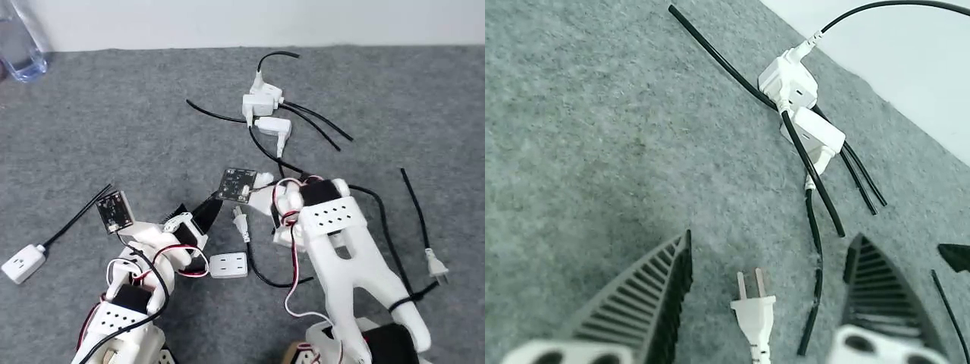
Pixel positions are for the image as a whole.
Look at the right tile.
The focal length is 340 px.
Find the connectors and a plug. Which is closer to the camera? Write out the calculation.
Connectors: at (788, 82), depth ≈ 26.1 cm
Plug: at (754, 309), depth ≈ 16.8 cm
Depths: 16.8 < 26.1
Closer: plug
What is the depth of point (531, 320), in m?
0.13
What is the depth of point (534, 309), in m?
0.13
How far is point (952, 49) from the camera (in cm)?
35.9
